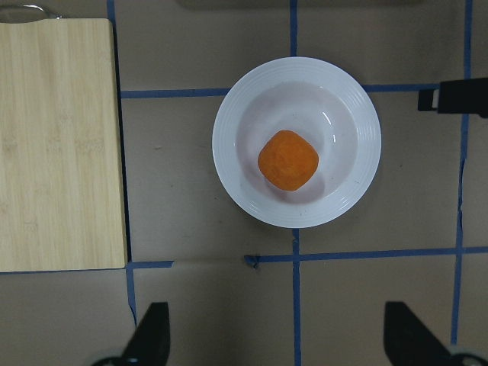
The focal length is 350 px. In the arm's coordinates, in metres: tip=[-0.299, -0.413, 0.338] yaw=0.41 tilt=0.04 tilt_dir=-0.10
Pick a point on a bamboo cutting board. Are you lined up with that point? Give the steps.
Bamboo cutting board: pixel (62, 198)
Spot straight below the gripper: (247, 197)
Error right in the image ≈ -0.253 m
Error up in the image ≈ 0.001 m
Image right, in the arm's axes = (cos(yaw), sin(yaw)) = (cos(0.41), sin(0.41)) = (0.917, 0.399)
Image up, in the arm's axes = (-sin(yaw), cos(yaw)) = (-0.399, 0.917)
Move = error right × image right + error up × image up = -0.253 × (0.917, 0.399) + 0.001 × (-0.399, 0.917) = (-0.232, -0.100) m
Target = tip + move = (-0.299, -0.413) + (-0.232, -0.100) = (-0.531, -0.513) m
Length of the move = √((-0.232)² + (-0.100)²) = 0.253 m
Lined up (within 0.02 m)? 0.253 ≥ 0.02, so no
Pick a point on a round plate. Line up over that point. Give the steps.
Round plate: pixel (303, 95)
Spot straight below the gripper: (247, 197)
Error right in the image ≈ 0.078 m
Error up in the image ≈ 0.134 m
Image right, in the arm's axes = (cos(yaw), sin(yaw)) = (cos(0.41), sin(0.41)) = (0.917, 0.399)
Image up, in the arm's axes = (-sin(yaw), cos(yaw)) = (-0.399, 0.917)
Move = error right × image right + error up × image up = 0.078 × (0.917, 0.399) + 0.134 × (-0.399, 0.917) = (0.018, 0.154) m
Target = tip + move = (-0.299, -0.413) + (0.018, 0.154) = (-0.281, -0.259) m
Length of the move = √(0.018² + 0.154²) = 0.155 m
Lined up already (within 0.02 m)? 0.155 ≥ 0.02, so no
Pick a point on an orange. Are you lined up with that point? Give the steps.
Orange: pixel (288, 159)
Spot straight below the gripper: (247, 197)
Error right in the image ≈ 0.050 m
Error up in the image ≈ 0.052 m
Image right, in the arm's axes = (cos(yaw), sin(yaw)) = (cos(0.41), sin(0.41)) = (0.917, 0.399)
Image up, in the arm's axes = (-sin(yaw), cos(yaw)) = (-0.399, 0.917)
Move = error right × image right + error up × image up = 0.050 × (0.917, 0.399) + 0.052 × (-0.399, 0.917) = (0.025, 0.068) m
Target = tip + move = (-0.299, -0.413) + (0.025, 0.068) = (-0.274, -0.345) m
Length of the move = √(0.025² + 0.068²) = 0.072 m
Lined up (within 0.02 m)? 0.072 ≥ 0.02, so no
